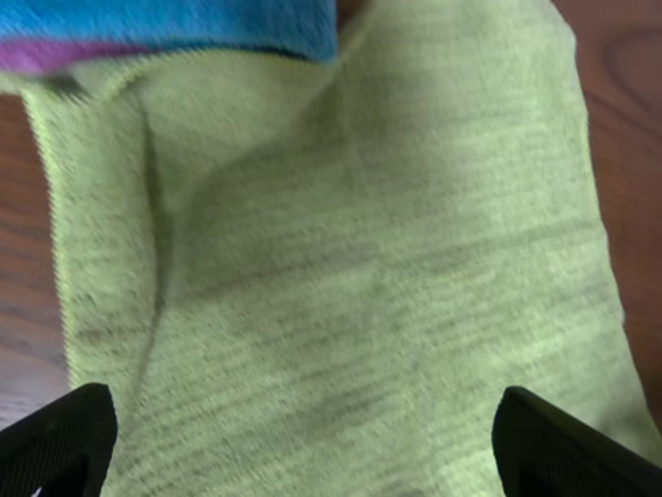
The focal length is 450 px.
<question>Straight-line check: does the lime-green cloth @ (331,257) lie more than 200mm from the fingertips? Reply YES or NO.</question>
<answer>NO</answer>
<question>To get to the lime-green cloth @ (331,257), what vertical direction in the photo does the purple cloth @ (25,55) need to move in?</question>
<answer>down</answer>
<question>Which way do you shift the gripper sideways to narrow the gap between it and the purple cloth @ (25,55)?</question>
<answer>left</answer>
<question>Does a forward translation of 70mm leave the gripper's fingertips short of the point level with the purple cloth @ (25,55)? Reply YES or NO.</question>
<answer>YES</answer>
